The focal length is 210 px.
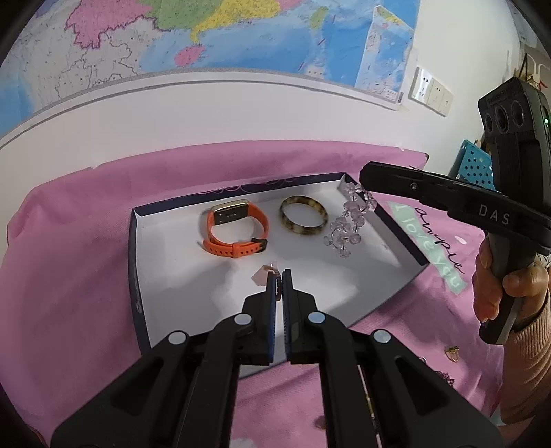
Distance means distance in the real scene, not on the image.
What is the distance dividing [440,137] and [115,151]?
86.2cm

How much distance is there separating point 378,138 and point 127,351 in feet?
1.828

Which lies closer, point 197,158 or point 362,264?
point 362,264

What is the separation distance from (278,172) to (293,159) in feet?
0.110

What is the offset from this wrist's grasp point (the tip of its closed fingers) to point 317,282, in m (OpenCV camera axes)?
(0.041, 0.025, 0.075)

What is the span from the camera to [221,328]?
73 millimetres

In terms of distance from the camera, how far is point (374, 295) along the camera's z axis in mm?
202

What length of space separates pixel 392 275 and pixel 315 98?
11.41 inches

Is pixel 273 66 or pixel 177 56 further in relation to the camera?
pixel 273 66

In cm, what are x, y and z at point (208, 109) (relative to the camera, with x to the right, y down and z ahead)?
(-9.5, -15.7, 25.5)

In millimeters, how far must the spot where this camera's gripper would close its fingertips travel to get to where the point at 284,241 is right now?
106

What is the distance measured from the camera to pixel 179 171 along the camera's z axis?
0.895ft

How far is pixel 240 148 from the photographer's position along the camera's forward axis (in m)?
0.302

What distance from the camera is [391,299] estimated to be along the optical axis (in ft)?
0.658

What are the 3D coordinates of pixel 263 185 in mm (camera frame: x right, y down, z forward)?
(-17, -45, 261)

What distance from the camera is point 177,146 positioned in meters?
0.271

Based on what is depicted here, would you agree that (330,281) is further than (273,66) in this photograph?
No

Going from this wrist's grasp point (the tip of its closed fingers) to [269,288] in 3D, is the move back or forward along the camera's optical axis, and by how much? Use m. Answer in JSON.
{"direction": "back", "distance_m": 0.027}

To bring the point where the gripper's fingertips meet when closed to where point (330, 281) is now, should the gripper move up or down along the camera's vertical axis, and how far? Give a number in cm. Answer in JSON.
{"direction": "down", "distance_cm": 2.6}

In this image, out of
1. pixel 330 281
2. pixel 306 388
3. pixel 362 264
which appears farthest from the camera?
pixel 362 264

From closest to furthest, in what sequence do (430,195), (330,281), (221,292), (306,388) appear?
(430,195)
(306,388)
(221,292)
(330,281)

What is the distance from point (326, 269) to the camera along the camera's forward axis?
21.9cm

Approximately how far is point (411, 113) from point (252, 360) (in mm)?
580

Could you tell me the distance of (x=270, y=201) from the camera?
0.889 ft

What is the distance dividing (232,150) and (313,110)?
153 mm

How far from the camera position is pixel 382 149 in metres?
0.433

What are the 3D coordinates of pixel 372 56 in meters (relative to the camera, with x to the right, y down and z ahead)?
(0.172, -0.300, 0.267)
